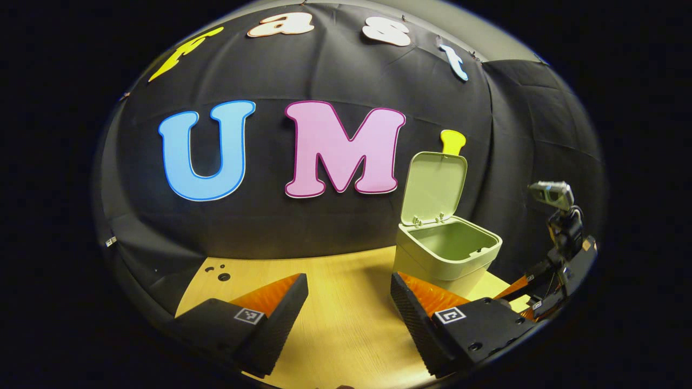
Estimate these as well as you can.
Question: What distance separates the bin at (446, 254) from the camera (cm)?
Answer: 45.2cm.

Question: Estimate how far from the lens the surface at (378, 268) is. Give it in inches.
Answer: 22.5in.

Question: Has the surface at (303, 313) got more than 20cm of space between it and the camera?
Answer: Yes.

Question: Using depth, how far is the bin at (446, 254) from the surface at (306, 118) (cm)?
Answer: 59.5cm.

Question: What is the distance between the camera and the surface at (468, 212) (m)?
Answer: 0.764m.

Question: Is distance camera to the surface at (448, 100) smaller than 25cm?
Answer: No.

